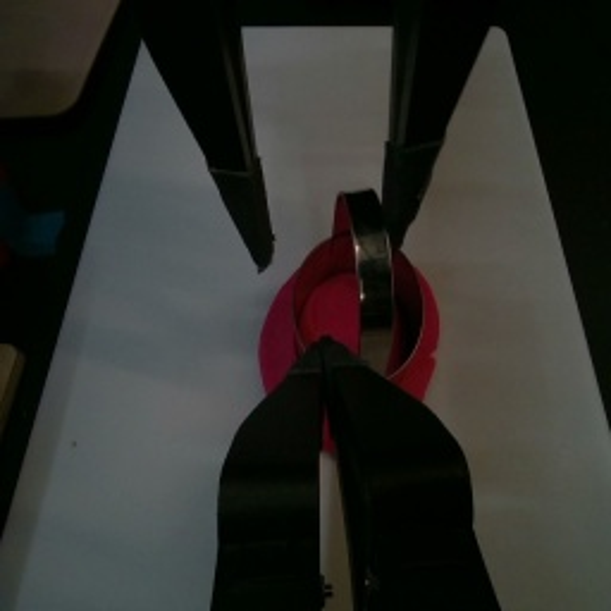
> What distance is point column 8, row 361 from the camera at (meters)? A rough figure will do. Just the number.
0.18
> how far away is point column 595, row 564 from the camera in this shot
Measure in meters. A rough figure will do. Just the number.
0.16
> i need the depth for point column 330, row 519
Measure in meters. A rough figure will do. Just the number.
0.16
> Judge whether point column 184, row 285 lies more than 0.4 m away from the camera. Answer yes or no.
no
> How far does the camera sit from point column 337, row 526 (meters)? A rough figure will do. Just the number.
0.16
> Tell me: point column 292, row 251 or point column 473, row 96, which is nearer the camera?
point column 292, row 251
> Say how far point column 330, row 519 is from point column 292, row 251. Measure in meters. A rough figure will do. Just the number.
0.10
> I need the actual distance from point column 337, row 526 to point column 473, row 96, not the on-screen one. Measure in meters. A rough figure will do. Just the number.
0.22
